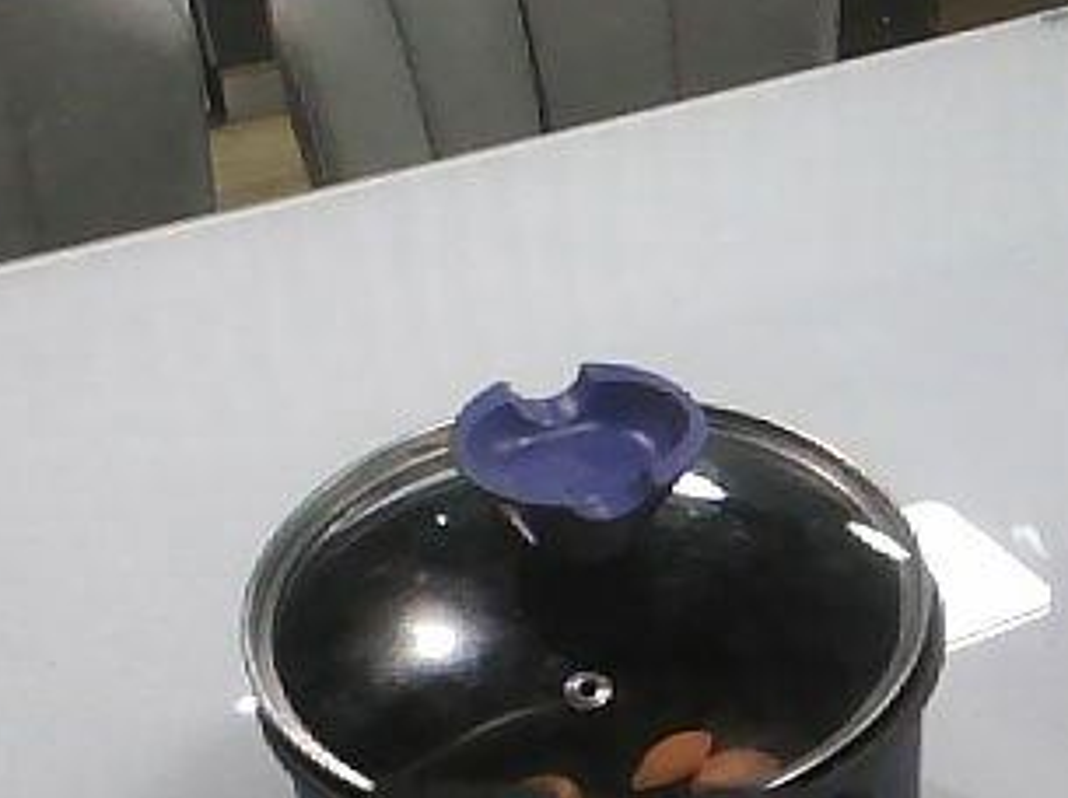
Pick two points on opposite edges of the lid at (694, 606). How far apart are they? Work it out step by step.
Actual size: about 16.8 cm
Edges: (266, 553), (930, 636)
Size in the image = sqrt((930 - 266)^2 + (636 - 553)^2) = 669 px
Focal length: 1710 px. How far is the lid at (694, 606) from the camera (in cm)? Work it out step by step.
Distance = focal length * actual size / size in the image = 1710 * 16.8 / 669 = 42.9 cm
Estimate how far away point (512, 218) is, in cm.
87.9
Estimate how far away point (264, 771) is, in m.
0.518
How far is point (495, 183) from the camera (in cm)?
92.5
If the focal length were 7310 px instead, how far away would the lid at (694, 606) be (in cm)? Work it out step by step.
Distance = focal length * actual size / size in the image = 7310 * 16.8 / 669 = 183.6 cm
